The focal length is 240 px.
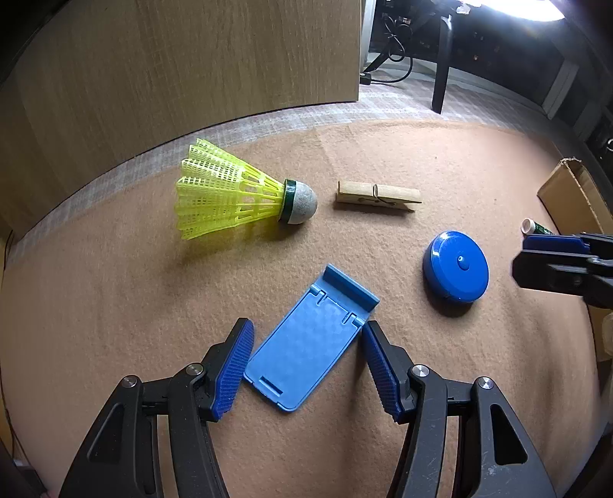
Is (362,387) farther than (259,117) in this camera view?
No

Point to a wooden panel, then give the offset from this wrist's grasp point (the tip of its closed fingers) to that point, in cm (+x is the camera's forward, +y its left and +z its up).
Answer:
(184, 77), offset (1.9, 11.8, 21.0)

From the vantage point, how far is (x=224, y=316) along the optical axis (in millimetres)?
127

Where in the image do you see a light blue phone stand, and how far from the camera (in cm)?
(311, 346), 11.7 cm

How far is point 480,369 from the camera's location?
0.11 m

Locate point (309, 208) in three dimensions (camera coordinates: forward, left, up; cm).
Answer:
(13.8, -0.1, 3.1)

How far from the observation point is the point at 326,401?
109 millimetres

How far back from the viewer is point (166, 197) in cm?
16.3

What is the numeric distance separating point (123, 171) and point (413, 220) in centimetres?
28.5

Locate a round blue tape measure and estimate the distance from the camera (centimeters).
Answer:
(456, 268), 12.6 centimeters

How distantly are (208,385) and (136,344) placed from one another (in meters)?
0.09

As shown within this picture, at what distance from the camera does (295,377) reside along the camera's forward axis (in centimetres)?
11.0

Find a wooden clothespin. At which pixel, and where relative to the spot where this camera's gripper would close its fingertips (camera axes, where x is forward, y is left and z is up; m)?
[378,196], offset (0.018, -0.047, 0.078)

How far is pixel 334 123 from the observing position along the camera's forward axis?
0.20 metres

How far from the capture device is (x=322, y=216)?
155 mm

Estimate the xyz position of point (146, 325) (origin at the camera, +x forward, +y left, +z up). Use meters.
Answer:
(0.122, 0.104, -0.041)

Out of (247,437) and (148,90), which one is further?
(148,90)

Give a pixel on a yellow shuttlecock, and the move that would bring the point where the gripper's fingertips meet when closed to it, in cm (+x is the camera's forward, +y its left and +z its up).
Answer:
(233, 194), offset (-1.5, 3.9, 6.9)

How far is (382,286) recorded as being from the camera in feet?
0.44

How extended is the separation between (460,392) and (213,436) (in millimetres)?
125

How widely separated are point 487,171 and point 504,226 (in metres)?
0.07

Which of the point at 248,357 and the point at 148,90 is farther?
the point at 148,90
